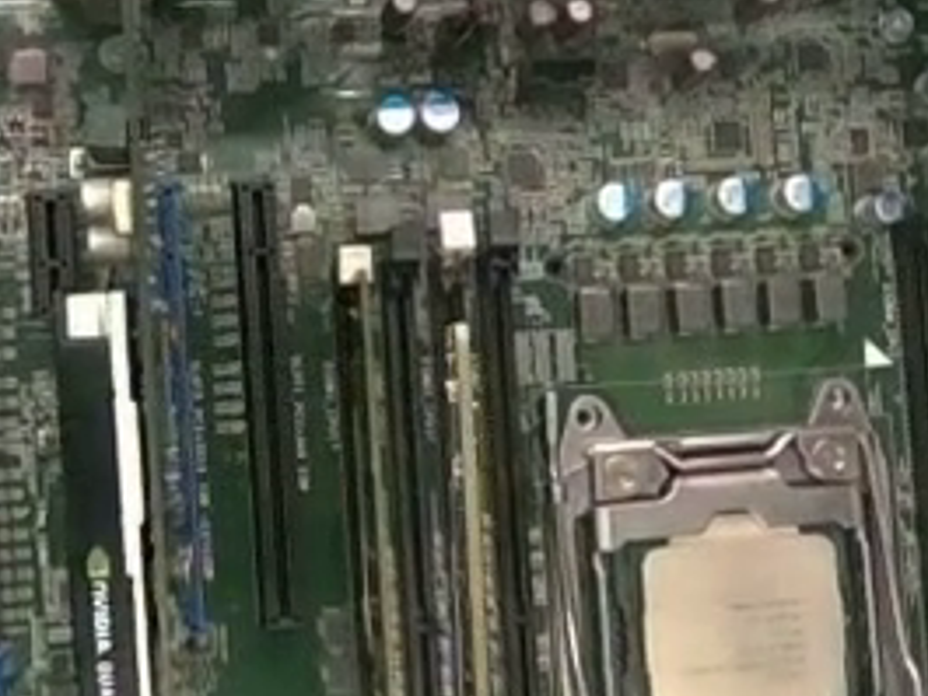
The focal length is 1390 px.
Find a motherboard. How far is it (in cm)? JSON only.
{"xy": [194, 449], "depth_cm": 28.3}
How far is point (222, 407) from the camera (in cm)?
28.5
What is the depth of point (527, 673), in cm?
28.8
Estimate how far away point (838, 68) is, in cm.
30.7
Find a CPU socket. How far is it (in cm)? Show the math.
Pixel: (740, 683)
Opposite edges: (557, 647), (903, 592)
Apparent size = √((903 - 557)² + (647 - 592)²) = 350 px
Real size ≈ 7.6 cm
Distance = focal length × real size / apparent size = 1390 × 7.6 / 350 = 30.2 cm
